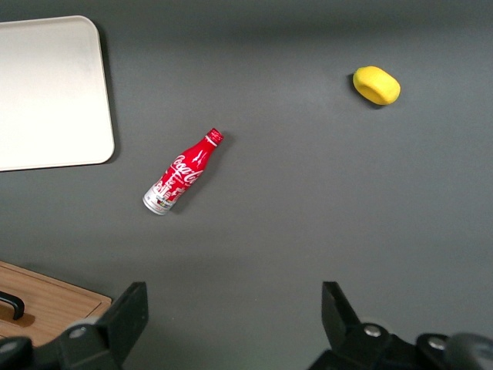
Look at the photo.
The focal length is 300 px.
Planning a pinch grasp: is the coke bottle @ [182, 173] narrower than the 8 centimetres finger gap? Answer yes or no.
yes
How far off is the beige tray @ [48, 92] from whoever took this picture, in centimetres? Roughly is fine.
That's 57 centimetres.
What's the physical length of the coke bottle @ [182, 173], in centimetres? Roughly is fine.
Estimated 19 centimetres.
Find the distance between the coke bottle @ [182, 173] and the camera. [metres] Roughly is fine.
It's about 0.52 metres away.
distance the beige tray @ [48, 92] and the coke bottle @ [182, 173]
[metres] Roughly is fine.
Straight line: 0.32 metres.
